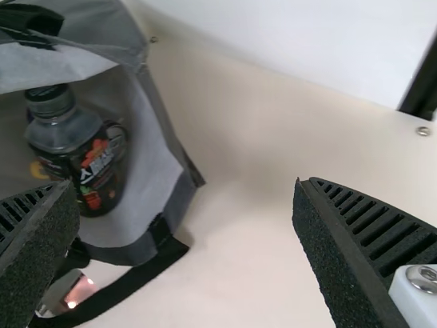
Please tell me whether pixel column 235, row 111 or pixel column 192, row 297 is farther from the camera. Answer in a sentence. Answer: Pixel column 235, row 111 sits farther back.
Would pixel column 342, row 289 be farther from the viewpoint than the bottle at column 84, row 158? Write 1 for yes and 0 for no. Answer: 0
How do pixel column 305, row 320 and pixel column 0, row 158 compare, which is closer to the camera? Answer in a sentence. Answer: That would be pixel column 305, row 320.
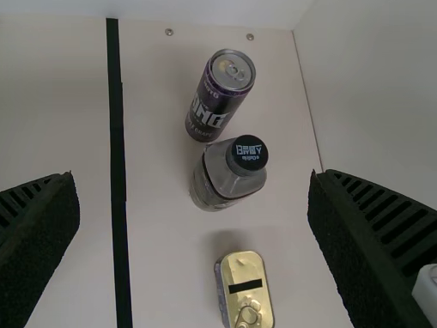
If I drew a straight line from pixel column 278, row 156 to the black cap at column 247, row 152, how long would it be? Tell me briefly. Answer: About 0.205 m.
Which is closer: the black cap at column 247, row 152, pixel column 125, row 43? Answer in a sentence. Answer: It's the black cap at column 247, row 152.
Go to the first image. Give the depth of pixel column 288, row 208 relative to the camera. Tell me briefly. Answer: 0.359 m or so.
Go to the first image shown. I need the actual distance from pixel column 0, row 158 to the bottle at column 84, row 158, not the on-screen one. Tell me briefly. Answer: ~0.165 m
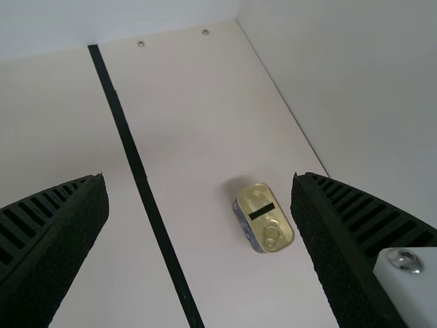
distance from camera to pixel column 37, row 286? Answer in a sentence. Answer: I'd estimate 0.067 m.
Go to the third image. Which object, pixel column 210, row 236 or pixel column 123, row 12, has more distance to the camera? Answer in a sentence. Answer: Pixel column 123, row 12 is the farther one.
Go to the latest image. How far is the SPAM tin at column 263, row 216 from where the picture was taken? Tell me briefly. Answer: Somewhere near 0.393 m.
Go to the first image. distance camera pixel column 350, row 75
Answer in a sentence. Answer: I'd estimate 0.403 m.
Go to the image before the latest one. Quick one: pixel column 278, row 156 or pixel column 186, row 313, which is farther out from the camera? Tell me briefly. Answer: Pixel column 278, row 156, by depth.
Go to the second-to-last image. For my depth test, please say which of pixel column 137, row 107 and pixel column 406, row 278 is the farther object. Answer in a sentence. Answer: It would be pixel column 137, row 107.
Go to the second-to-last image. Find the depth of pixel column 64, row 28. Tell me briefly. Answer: Around 0.498 m.
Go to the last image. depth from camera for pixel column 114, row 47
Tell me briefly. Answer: About 0.516 m.
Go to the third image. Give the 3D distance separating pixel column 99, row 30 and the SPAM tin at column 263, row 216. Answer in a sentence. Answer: I get 0.441 m.
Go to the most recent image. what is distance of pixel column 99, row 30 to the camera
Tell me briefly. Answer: 0.489 m.
